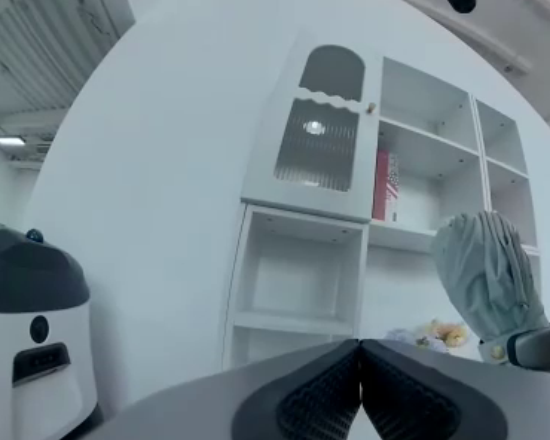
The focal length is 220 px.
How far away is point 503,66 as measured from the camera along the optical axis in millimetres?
2454

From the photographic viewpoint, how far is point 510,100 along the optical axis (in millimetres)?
903

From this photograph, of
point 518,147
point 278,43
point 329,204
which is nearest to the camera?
point 329,204

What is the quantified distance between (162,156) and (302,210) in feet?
2.051

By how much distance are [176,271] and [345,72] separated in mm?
807

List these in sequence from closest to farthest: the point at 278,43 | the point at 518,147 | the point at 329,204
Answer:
the point at 329,204
the point at 518,147
the point at 278,43

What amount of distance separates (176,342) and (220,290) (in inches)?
8.88

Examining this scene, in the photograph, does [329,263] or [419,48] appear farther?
[419,48]

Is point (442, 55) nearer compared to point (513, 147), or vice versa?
point (513, 147)

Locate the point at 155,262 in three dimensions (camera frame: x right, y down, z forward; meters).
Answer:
(-0.398, 0.132, 0.746)

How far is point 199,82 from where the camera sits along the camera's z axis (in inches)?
36.40

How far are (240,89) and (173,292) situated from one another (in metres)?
0.788

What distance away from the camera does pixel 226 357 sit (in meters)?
0.426

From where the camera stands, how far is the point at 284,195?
1.635ft

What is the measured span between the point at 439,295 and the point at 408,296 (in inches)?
5.48

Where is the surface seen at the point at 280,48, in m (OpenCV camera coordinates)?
(-0.028, -0.815, 0.962)

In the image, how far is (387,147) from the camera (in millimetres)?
664

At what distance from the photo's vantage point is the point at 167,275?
0.732 meters

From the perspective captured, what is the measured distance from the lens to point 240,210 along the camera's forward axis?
51.3 cm

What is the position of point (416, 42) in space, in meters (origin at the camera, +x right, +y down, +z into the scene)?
(0.776, -1.149, 1.002)

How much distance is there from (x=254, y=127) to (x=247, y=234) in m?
0.513

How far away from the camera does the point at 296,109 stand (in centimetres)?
56.4

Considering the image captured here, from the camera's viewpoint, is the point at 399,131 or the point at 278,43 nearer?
the point at 399,131
